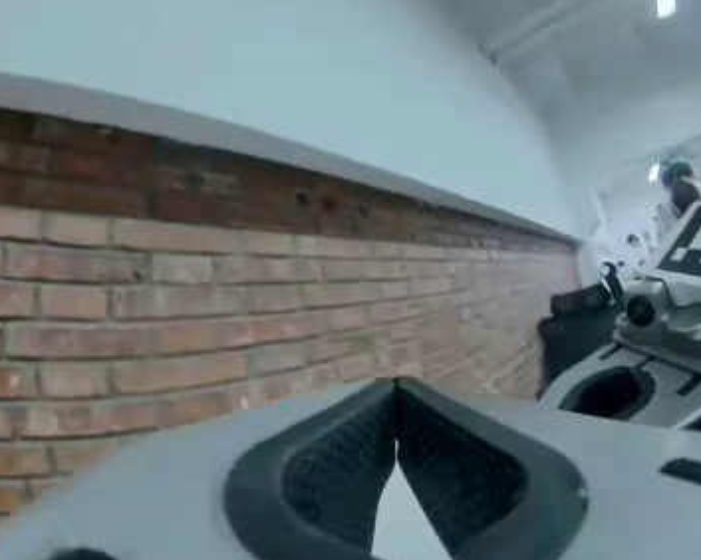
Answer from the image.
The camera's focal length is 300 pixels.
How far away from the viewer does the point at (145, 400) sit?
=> 0.452 meters
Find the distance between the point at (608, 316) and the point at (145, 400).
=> 1.852 meters
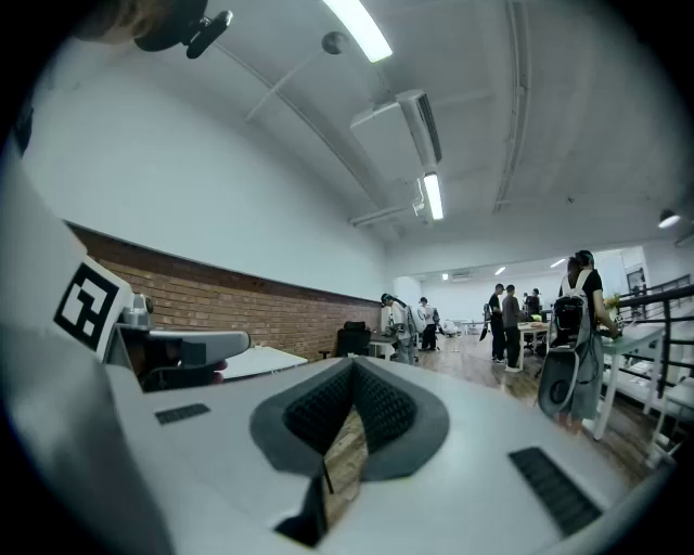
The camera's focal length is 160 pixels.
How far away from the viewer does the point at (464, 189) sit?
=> 2.597 meters
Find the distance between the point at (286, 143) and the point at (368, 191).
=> 1.451 meters
